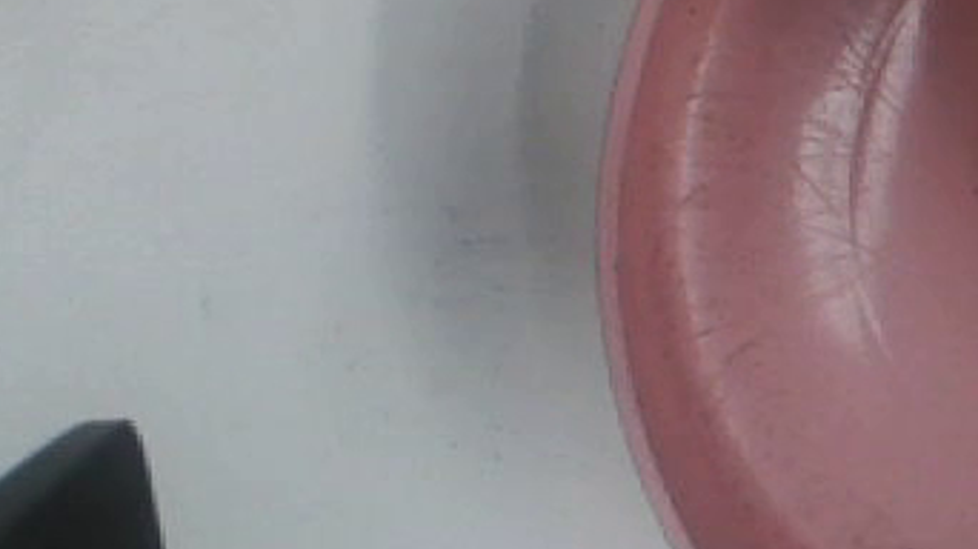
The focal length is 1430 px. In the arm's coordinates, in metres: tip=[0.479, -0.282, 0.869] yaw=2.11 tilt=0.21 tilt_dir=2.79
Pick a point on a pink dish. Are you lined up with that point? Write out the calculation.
Pink dish: pixel (882, 347)
Where the gripper would land: (489, 163)
Gap right in the image ~ 0.066 m
Gap up in the image ~ -0.032 m
Image right, in the arm's axes = (cos(yaw), sin(yaw)) = (cos(2.11), sin(2.11)) = (-0.513, 0.858)
Image up, in the arm's axes = (-sin(yaw), cos(yaw)) = (-0.858, -0.513)
Move = gap right * image right + gap up * image up = 0.066 * (-0.513, 0.858) + (-0.032) * (-0.858, -0.513) = (-0.006, 0.073) m
Goal = tip + move = (0.479, -0.282) + (-0.006, 0.073) = (0.473, -0.209) m
Length of the move = sqrt((-0.006)**2 + 0.073**2) = 0.073 m
Lined up (within 0.02 m)? 0.073 >= 0.02, so no
